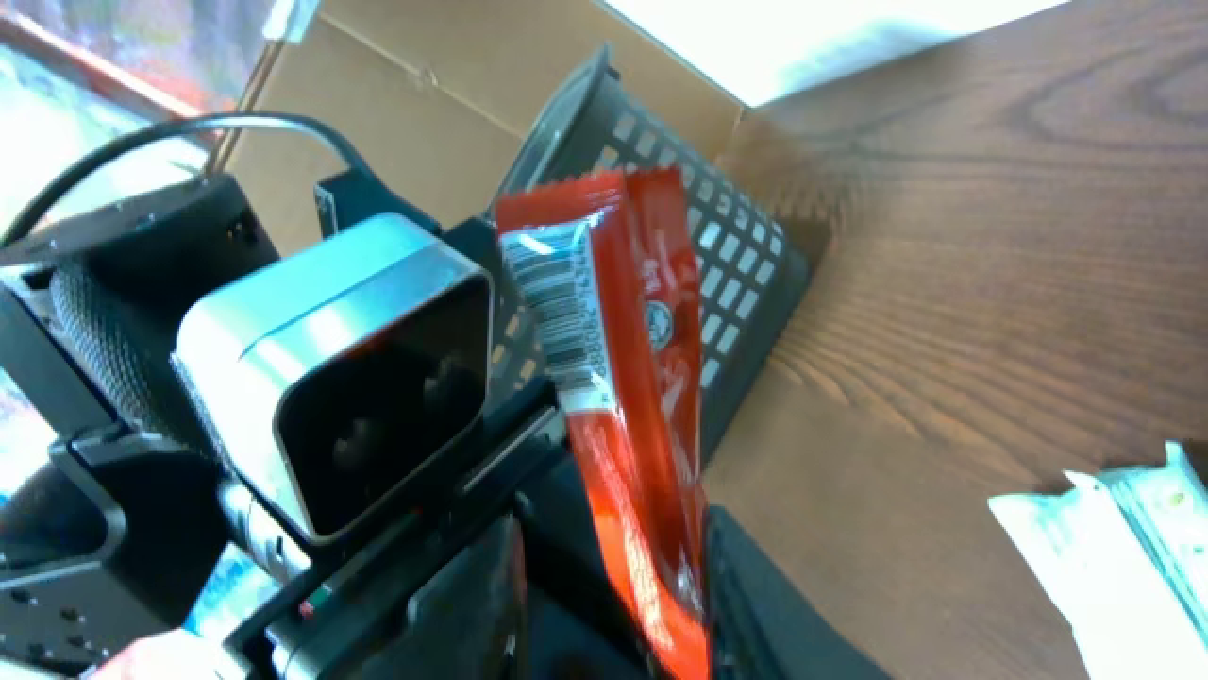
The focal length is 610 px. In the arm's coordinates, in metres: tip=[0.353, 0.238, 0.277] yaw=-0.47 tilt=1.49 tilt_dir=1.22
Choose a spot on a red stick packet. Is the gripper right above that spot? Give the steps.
Red stick packet: pixel (593, 233)
Going straight down, the gripper lands at: (597, 561)
Error right in the image ≈ 0.044 m
Error up in the image ≈ 0.003 m
Image right, in the arm's axes = (cos(yaw), sin(yaw)) = (cos(-0.47), sin(-0.47)) = (0.892, -0.453)
Image up, in the arm's axes = (-sin(yaw), cos(yaw)) = (0.453, 0.892)
Move = error right × image right + error up × image up = 0.044 × (0.892, -0.453) + 0.003 × (0.453, 0.892) = (0.041, -0.017) m
New position = tip + move = (0.353, 0.238) + (0.041, -0.017) = (0.394, 0.221) m
Length of the move = √(0.041² + (-0.017)²) = 0.044 m
Lined up (within 0.02 m)? 0.044 ≥ 0.02, so no
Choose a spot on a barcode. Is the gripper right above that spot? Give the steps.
Barcode: pixel (548, 254)
Going straight down, the gripper lands at: (597, 561)
Error right in the image ≈ 0.039 m (measured parallel to the ground, though from here the point appears left of the landing spot)
Error up in the image ≈ 0.005 m
Image right, in the arm's axes = (cos(yaw), sin(yaw)) = (cos(-0.47), sin(-0.47)) = (0.892, -0.453)
Image up, in the arm's axes = (-sin(yaw), cos(yaw)) = (0.453, 0.892)
Move = error right × image right + error up × image up = 0.039 × (0.892, -0.453) + 0.005 × (0.453, 0.892) = (0.037, -0.013) m
New position = tip + move = (0.353, 0.238) + (0.037, -0.013) = (0.390, 0.225) m
Length of the move = √(0.037² + (-0.013)²) = 0.039 m
Lined up (within 0.02 m)? 0.039 ≥ 0.02, so no
